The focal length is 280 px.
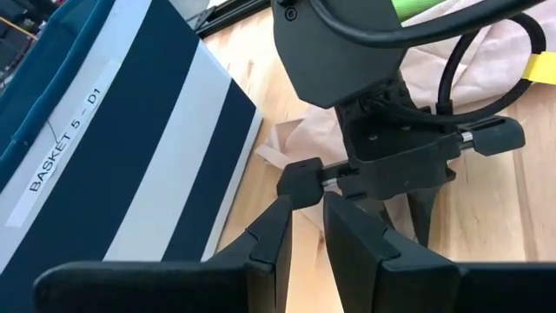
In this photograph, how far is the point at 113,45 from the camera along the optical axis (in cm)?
22.7

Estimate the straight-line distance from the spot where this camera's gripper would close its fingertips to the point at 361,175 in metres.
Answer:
0.076

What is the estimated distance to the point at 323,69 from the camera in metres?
0.138

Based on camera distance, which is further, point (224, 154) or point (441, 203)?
point (224, 154)

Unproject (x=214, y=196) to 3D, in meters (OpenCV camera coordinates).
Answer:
(-0.085, 0.048, 0.362)

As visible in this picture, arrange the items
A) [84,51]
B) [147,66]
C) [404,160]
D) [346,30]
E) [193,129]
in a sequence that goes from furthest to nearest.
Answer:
[193,129], [147,66], [84,51], [404,160], [346,30]

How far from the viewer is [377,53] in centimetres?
12.9

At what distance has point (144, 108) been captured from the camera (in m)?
0.259

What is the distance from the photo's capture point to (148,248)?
11.25 inches

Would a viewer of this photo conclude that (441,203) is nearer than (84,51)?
No

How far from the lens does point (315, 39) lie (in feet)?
0.444

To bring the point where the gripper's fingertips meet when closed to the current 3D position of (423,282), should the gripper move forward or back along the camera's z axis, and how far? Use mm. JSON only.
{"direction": "back", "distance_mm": 65}

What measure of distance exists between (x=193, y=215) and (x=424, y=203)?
24.6 cm

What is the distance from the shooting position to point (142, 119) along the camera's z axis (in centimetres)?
25.9

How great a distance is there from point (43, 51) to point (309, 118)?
37.4cm

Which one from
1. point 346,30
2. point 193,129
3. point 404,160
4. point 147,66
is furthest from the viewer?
point 193,129

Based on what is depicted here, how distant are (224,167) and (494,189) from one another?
11.44 inches

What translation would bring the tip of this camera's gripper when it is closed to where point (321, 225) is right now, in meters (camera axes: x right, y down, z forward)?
(0.036, 0.054, 0.204)

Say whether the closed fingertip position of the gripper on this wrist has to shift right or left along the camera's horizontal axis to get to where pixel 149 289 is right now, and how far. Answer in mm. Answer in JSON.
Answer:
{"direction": "left", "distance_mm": 26}

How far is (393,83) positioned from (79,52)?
0.231 m

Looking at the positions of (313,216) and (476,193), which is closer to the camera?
(476,193)

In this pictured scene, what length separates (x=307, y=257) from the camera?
30.8 centimetres

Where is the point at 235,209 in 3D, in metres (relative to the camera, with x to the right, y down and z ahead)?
(-0.063, 0.071, 0.400)

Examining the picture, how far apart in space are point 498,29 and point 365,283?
14.07 inches

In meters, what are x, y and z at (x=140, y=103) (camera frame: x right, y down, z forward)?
(-0.128, -0.051, 0.255)

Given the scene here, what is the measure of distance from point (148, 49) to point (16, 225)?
0.170 m

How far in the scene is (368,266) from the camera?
64mm
